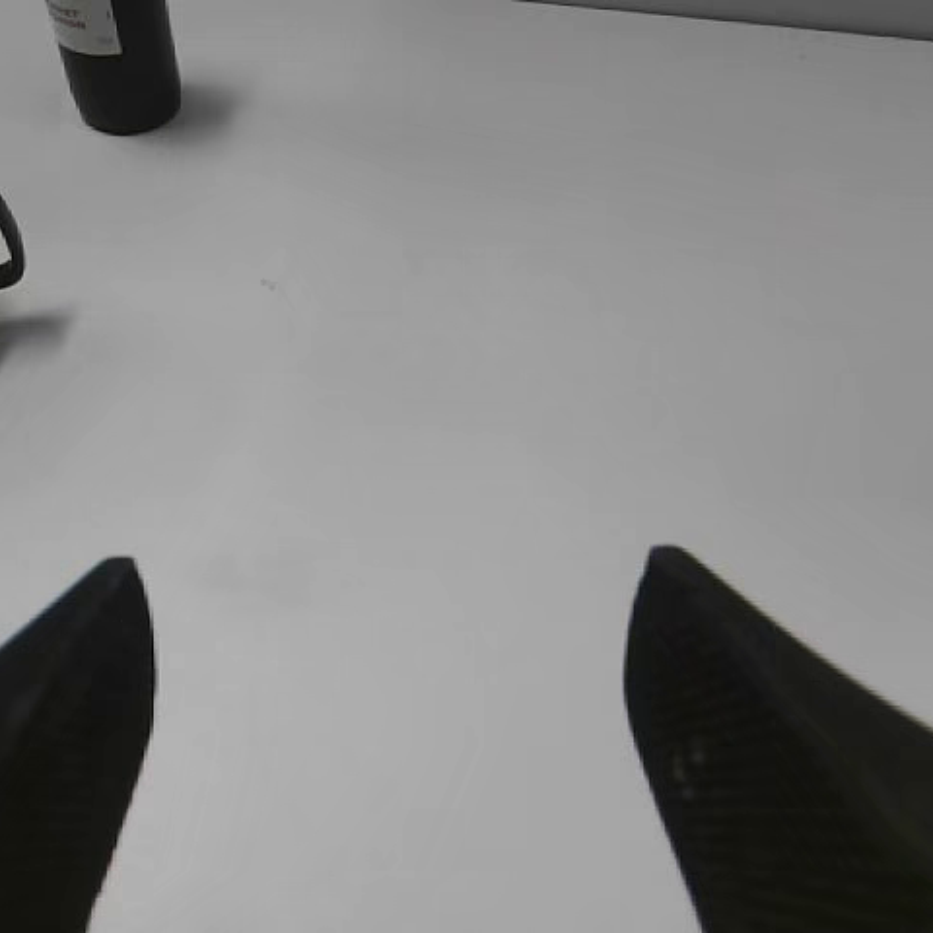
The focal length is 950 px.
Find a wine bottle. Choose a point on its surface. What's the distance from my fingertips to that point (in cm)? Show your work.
Where the fingertips would meet: pixel (397, 631), depth ≈ 12.1 cm
Wine bottle: pixel (119, 59), depth ≈ 48.9 cm
Forward = object depth − fingertip depth = 48.9 − 12.1 = 36.8 cm
Right of the fingertips ≈ -14.5 cm
Down from the fingertips ≈ -21.5 cm
Straight-line distance = √(forward² + right² + down²) = √(36.8² + (-14.5)² + (-21.5)²) = 45.0 cm
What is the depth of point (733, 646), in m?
0.094
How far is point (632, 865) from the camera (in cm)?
29.3
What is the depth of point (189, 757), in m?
0.311
